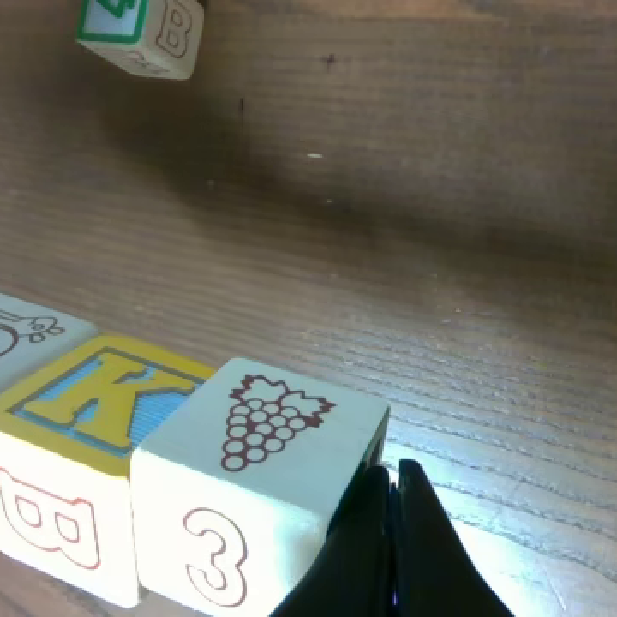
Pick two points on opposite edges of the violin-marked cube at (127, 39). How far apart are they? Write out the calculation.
Real span ≈ 4.2 cm
Edge pixels: (77, 39), (199, 39)
Apparent span = 199 - 77 = 122 px
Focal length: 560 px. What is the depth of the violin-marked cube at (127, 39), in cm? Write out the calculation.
Distance = focal length * real span / apparent span = 560 * 4.2 / 122 = 19.3 cm
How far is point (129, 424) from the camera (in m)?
0.094
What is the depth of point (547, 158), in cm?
17.7
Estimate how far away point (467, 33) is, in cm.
18.6
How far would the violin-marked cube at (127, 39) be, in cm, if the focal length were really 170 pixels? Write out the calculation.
Distance = focal length * real span / apparent span = 170 * 4.2 / 122 = 5.9 cm
